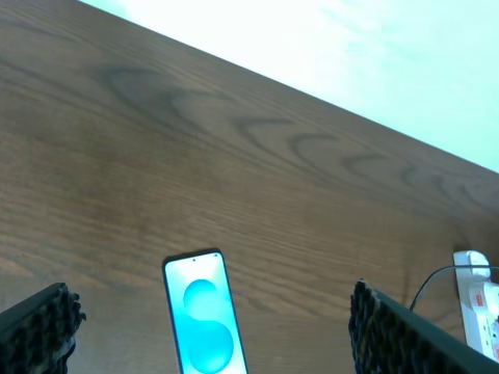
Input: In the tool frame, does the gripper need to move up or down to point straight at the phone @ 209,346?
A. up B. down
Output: B.
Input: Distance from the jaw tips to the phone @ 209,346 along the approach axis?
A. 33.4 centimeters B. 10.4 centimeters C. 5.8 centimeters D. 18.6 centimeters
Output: D.
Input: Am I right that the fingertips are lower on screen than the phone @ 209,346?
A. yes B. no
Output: B.
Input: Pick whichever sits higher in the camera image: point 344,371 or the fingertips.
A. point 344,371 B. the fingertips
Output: B.
